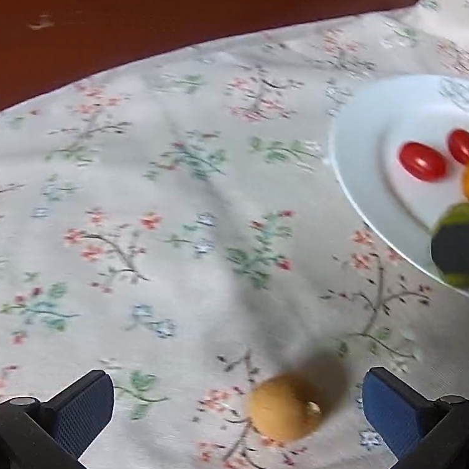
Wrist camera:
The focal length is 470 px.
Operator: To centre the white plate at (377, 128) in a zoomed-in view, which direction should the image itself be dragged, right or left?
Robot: left
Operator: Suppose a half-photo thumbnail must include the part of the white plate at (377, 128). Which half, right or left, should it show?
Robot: right
